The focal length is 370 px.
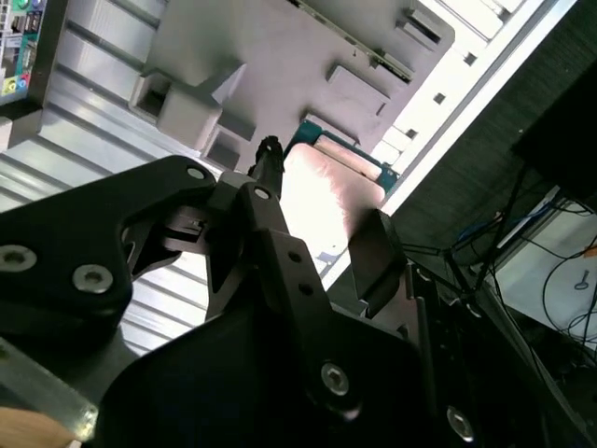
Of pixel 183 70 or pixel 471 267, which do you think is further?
pixel 471 267

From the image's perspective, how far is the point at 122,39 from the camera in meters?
0.317

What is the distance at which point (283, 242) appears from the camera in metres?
0.092

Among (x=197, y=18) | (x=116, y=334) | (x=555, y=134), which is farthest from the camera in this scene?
(x=555, y=134)

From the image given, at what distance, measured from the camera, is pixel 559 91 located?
112.6 centimetres

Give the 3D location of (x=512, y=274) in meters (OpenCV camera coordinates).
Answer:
(0.782, 0.195, 1.331)

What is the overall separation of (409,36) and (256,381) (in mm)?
317

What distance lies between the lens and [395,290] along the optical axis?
0.126 meters

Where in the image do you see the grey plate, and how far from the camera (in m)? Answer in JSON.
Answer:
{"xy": [280, 48], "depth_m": 0.313}

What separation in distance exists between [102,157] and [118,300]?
0.359 m

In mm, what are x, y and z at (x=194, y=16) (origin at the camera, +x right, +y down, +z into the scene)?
(-85, -169, 303)

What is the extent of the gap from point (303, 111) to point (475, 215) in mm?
1218

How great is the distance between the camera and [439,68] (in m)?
0.325

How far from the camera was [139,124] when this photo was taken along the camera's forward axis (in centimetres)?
35.6

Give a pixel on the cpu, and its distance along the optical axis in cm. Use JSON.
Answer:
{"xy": [328, 201], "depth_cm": 15.0}

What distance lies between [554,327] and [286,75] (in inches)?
65.41

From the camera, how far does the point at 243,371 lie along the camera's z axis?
6.7cm

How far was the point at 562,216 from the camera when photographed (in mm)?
1197

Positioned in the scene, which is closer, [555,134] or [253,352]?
[253,352]
